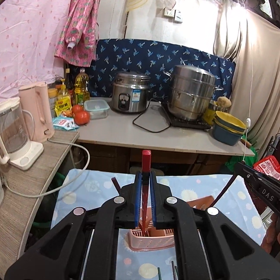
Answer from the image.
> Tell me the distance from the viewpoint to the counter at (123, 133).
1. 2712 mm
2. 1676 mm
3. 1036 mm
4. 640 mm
4.
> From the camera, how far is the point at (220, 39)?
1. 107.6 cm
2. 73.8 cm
2.
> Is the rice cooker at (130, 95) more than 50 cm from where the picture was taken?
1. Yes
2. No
1.
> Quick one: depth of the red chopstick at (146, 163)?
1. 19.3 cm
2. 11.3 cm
2.
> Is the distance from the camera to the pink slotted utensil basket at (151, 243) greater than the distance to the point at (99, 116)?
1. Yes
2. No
2.
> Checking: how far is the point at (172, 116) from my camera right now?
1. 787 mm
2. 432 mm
1.
